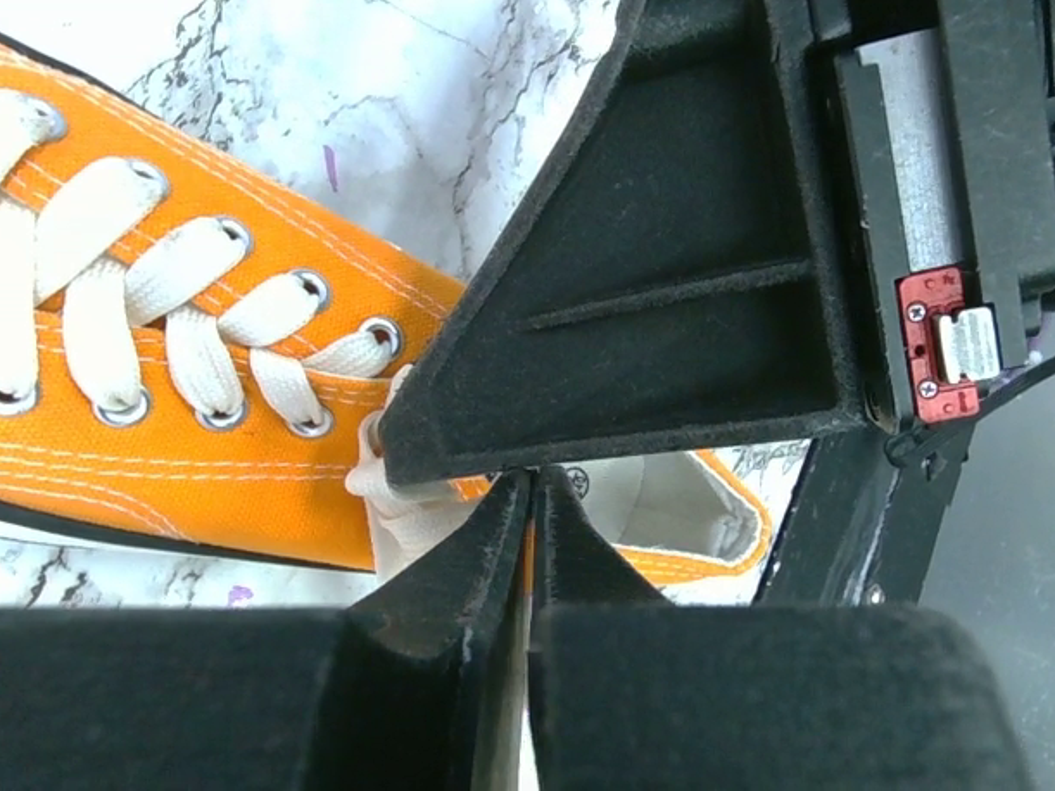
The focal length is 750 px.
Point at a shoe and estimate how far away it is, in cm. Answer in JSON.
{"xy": [130, 332], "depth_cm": 12.9}
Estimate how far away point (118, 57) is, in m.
0.17
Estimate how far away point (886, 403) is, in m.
0.10
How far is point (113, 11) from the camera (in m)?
0.17
